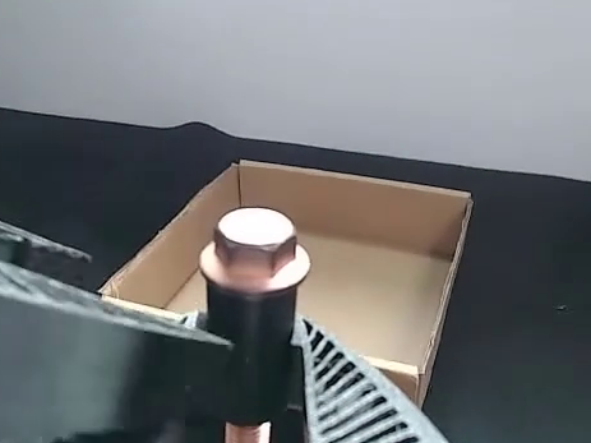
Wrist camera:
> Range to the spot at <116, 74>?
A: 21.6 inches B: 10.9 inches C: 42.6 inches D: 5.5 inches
A
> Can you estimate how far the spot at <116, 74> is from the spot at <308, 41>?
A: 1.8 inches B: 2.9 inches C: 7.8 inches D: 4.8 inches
C
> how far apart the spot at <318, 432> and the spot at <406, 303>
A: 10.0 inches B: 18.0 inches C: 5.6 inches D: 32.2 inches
A
